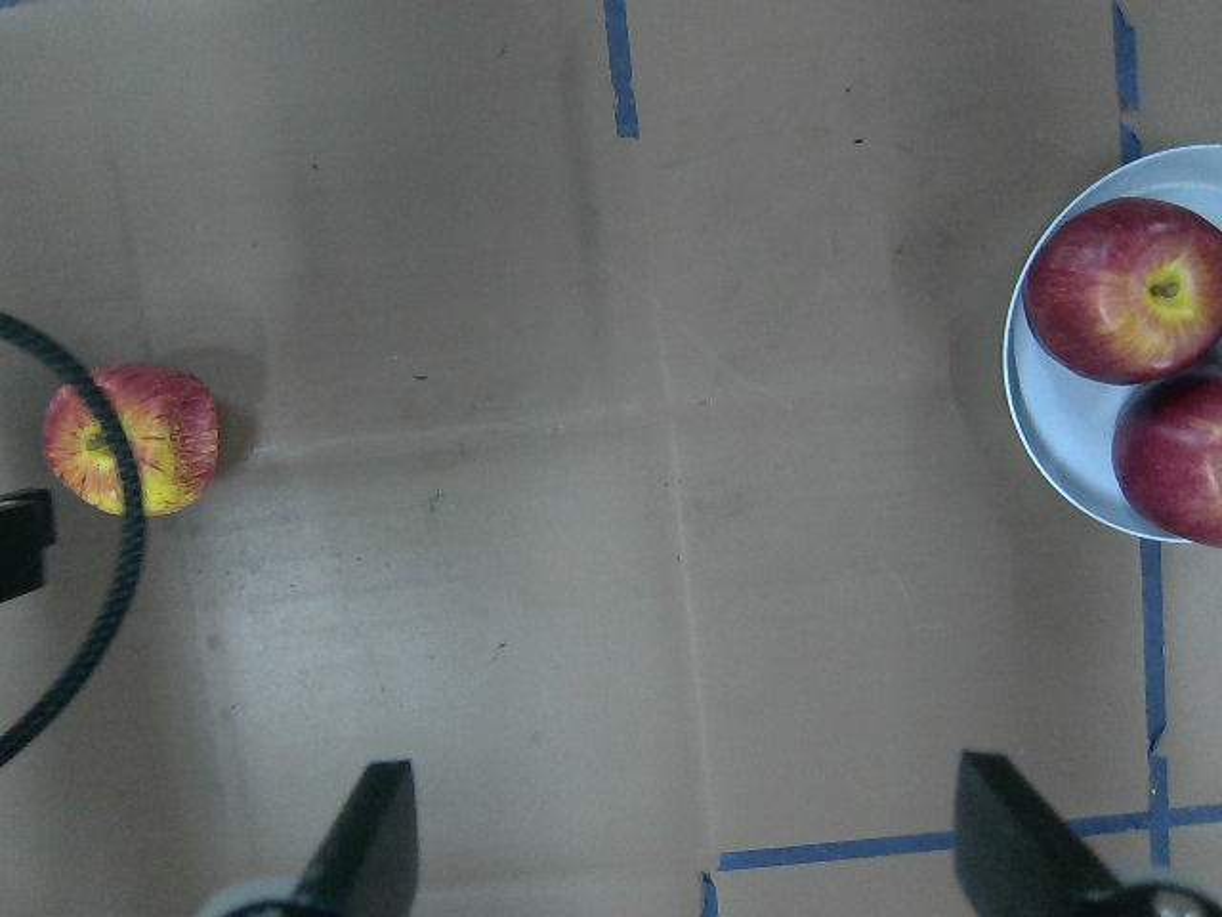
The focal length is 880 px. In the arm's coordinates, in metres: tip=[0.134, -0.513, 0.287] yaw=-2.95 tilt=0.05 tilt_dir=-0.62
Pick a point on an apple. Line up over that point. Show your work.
Apple: pixel (1121, 295)
Spot straight below the gripper: (661, 543)
Error right in the image ≈ 0.185 m
Error up in the image ≈ 0.111 m
Image right, in the arm's axes = (cos(yaw), sin(yaw)) = (cos(-2.95), sin(-2.95)) = (-0.982, -0.190)
Image up, in the arm's axes = (-sin(yaw), cos(yaw)) = (0.190, -0.982)
Move = error right * image right + error up * image up = 0.185 * (-0.982, -0.190) + 0.111 * (0.190, -0.982) = (-0.161, -0.144) m
Target = tip + move = (0.134, -0.513) + (-0.161, -0.144) = (-0.027, -0.657) m
Distance to move = sqrt((-0.161)^2 + (-0.144)^2) = 0.216 m
Lined up to begin with (within 0.02 m)? 0.216 >= 0.02, so no
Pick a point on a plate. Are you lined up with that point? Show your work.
Plate: pixel (1062, 411)
Spot straight below the gripper: (661, 543)
Error right in the image ≈ 0.191 m
Error up in the image ≈ 0.063 m
Image right, in the arm's axes = (cos(yaw), sin(yaw)) = (cos(-2.95), sin(-2.95)) = (-0.982, -0.190)
Image up, in the arm's axes = (-sin(yaw), cos(yaw)) = (0.190, -0.982)
Move = error right * image right + error up * image up = 0.191 * (-0.982, -0.190) + 0.063 * (0.190, -0.982) = (-0.176, -0.098) m
Target = tip + move = (0.134, -0.513) + (-0.176, -0.098) = (-0.042, -0.611) m
Distance to move = sqrt((-0.176)^2 + (-0.098)^2) = 0.201 m
Lined up (within 0.02 m)? 0.201 >= 0.02, so no
